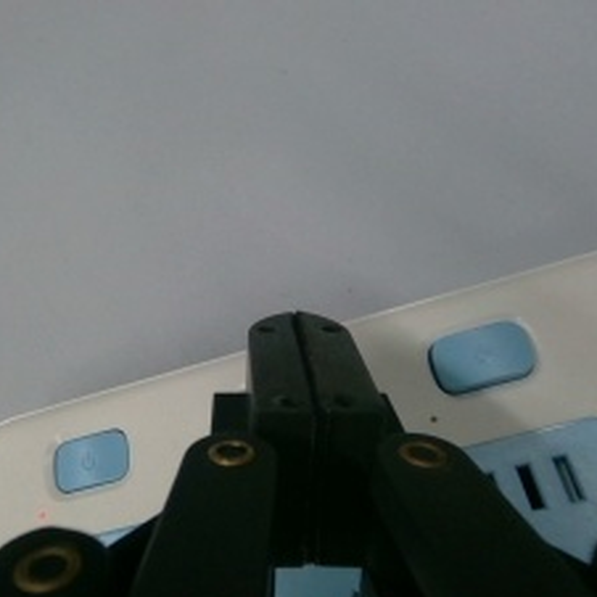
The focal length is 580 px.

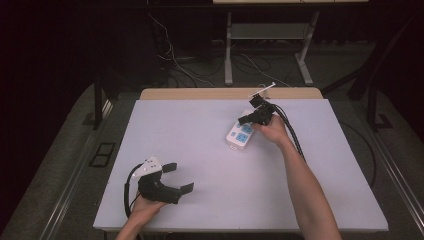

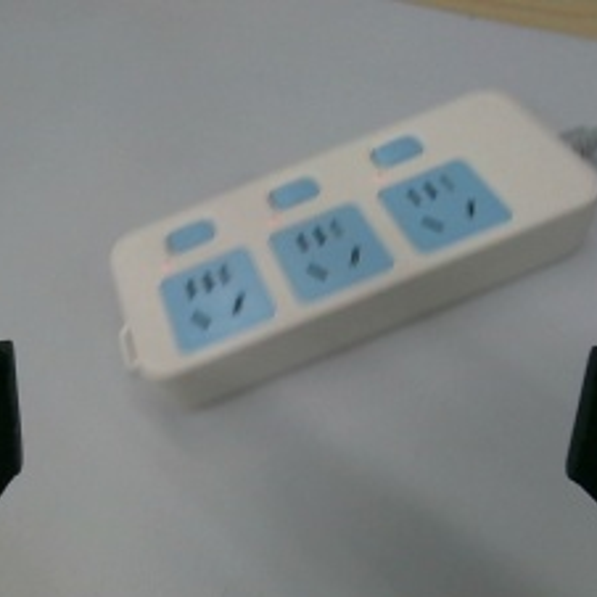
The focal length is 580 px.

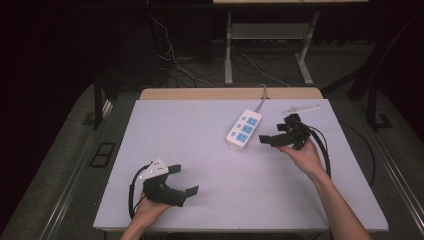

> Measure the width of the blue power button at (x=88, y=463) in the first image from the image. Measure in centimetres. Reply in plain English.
Something like 1.2 centimetres.
